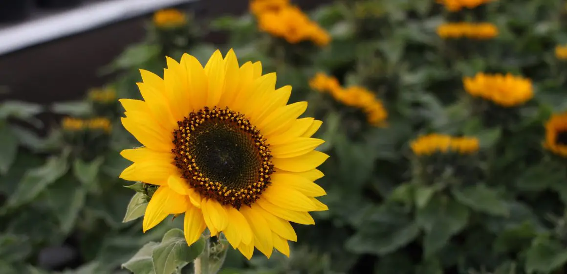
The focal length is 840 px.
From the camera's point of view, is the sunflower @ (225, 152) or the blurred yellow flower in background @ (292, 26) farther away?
The blurred yellow flower in background.

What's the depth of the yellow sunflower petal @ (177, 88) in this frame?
0.54 m.

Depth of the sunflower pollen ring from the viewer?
0.57 m.

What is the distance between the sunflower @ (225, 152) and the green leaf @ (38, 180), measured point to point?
0.42 m.

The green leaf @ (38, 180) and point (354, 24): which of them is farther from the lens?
Point (354, 24).

